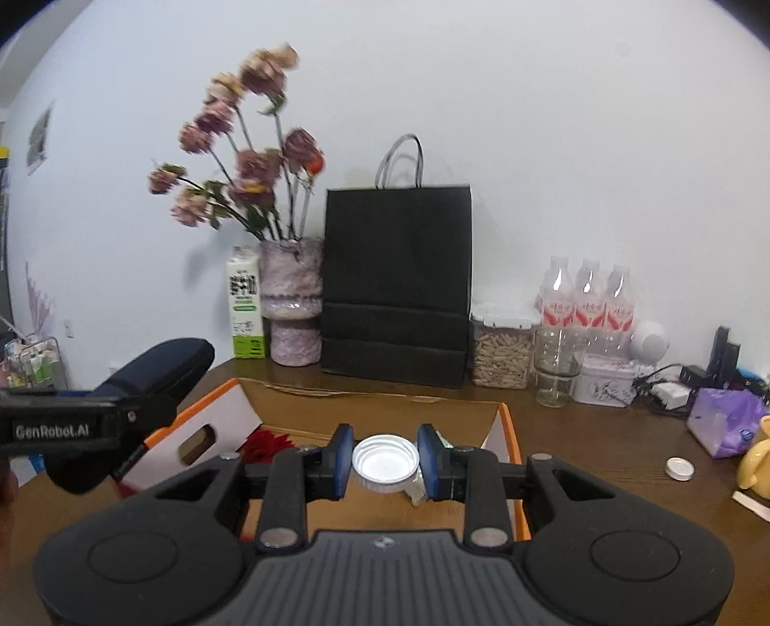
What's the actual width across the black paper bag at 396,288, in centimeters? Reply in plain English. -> Edge to edge, the black paper bag at 396,288 spans 25.6 cm.
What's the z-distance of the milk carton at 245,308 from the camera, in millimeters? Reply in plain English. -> The z-distance from the camera to the milk carton at 245,308 is 693 mm.
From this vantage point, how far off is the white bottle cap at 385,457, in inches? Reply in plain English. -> The white bottle cap at 385,457 appears at a camera distance of 4.9 in.
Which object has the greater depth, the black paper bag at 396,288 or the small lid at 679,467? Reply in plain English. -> Between the black paper bag at 396,288 and the small lid at 679,467, the one lying at greater depth is the black paper bag.
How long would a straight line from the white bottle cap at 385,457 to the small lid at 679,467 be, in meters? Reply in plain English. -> The actual distance between the white bottle cap at 385,457 and the small lid at 679,467 is close to 0.426 m.
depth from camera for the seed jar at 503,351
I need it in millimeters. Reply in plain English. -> Looking through the camera, the seed jar at 503,351 is about 563 mm away.
